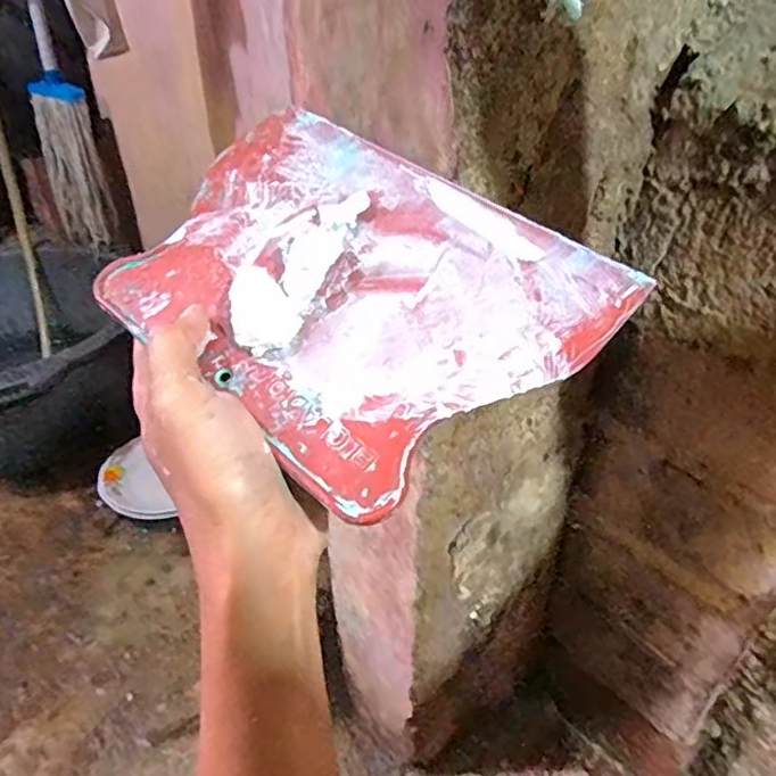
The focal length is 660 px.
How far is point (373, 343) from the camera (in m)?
0.268
